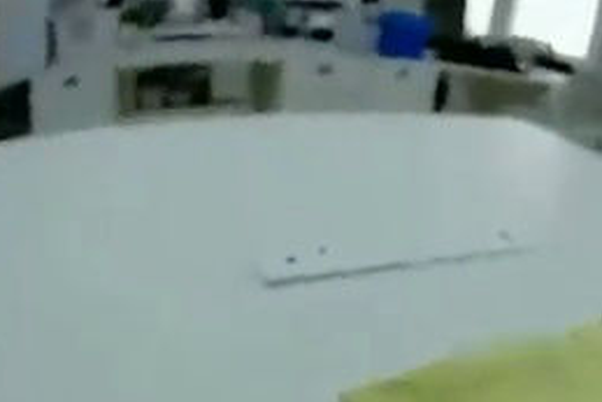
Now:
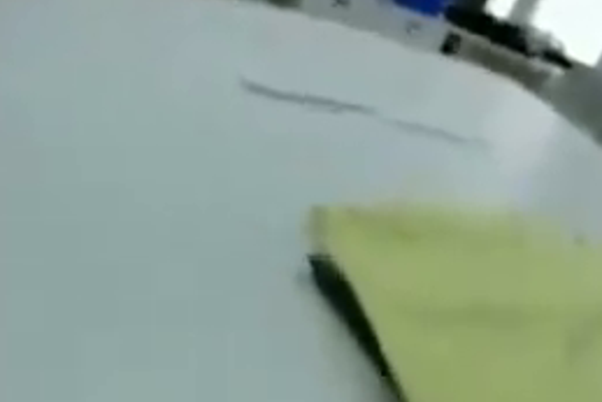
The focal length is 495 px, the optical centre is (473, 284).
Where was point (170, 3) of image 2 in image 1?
[149, 152]
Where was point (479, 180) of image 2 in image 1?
[549, 317]
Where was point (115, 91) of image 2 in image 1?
[115, 345]
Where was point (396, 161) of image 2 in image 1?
[457, 335]
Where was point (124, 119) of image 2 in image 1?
[139, 396]
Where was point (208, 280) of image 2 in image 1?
out of view
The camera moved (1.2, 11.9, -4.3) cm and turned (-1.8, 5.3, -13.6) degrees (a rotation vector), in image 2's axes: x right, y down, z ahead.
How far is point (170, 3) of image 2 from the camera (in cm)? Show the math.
Same point in image 1: (149, 152)
Lens distortion: too large to triangulate
Estimated depth ≈ 57.0 cm
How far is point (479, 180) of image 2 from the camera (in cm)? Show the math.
Same point in image 1: (549, 317)
Lens distortion: small
Without the rotation = (549, 317) rotated by (1.8, -5.3, 13.6) degrees = (495, 313)
Shift in y = 313 - 180 = 133 px
Pixels from centre = 313 - 284 = 29 px
Depth = (focal length × move down - pixels from centre × move ahead) / shift = (495 × 11.9 - 29 × (-4.3)) / 133 = (5890.5 - (-124.7)) / 133 = 6015.2 / 133 = 45.2 cm
